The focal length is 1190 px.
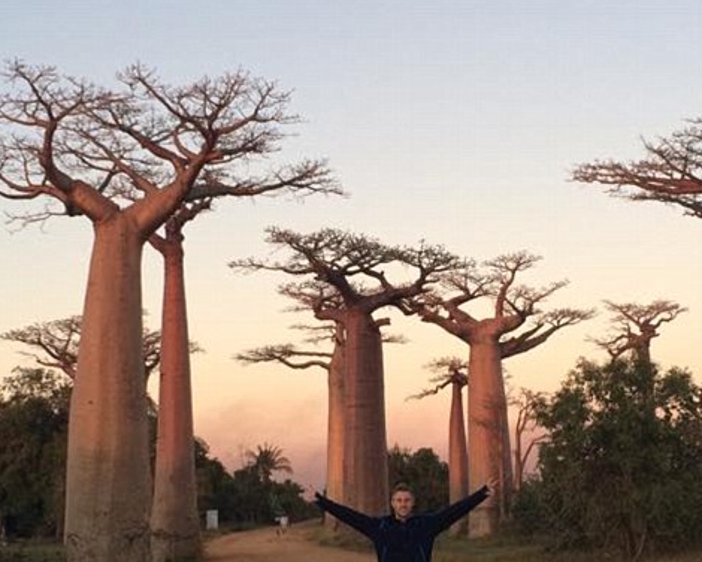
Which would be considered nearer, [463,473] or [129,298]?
[129,298]

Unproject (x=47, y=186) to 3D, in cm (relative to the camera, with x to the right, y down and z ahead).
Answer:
(-526, -165, 2102)

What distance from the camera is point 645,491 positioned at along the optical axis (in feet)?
62.1

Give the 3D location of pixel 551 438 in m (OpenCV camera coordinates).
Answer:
(3.48, 2.73, 20.46)

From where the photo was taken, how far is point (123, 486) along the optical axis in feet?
67.3

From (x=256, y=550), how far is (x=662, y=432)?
1786 centimetres

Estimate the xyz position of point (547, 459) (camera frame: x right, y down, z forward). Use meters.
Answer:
(3.38, 3.07, 20.36)

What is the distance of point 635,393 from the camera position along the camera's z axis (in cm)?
1941

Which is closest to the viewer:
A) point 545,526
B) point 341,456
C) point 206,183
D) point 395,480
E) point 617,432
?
point 617,432

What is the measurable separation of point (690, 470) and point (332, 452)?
33.0 meters

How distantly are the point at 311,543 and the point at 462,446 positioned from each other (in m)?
12.1

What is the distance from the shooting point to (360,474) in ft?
122

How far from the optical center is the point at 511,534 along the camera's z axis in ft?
106

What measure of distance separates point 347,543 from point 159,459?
857cm

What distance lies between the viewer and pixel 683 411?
1872 centimetres

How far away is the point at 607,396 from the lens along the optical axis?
19.5 metres

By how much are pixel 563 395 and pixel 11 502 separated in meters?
33.3

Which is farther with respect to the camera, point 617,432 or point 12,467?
point 12,467

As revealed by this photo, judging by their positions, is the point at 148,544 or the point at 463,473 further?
the point at 463,473

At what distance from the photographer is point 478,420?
122 ft

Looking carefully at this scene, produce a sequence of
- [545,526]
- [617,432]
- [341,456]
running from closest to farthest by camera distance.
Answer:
[617,432] → [545,526] → [341,456]

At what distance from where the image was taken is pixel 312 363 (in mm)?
49662

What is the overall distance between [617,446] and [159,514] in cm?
1337
